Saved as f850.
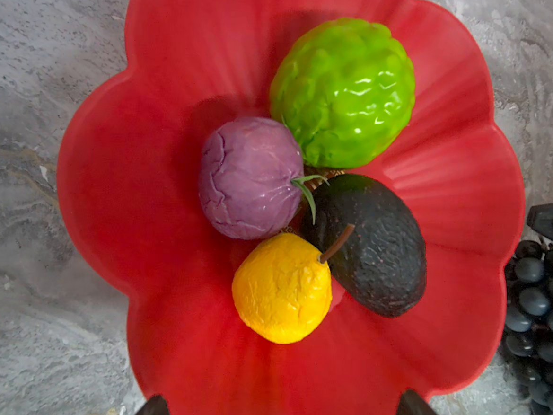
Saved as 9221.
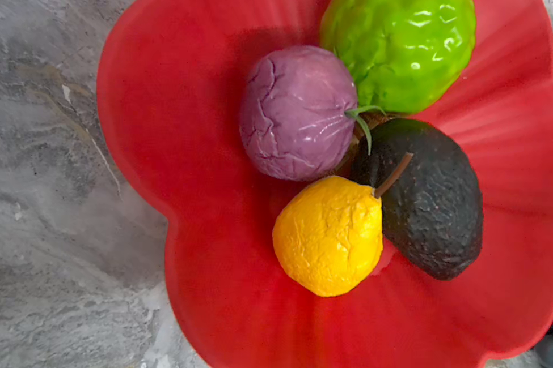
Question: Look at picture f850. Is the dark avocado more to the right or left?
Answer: right

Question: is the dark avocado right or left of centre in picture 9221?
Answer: right

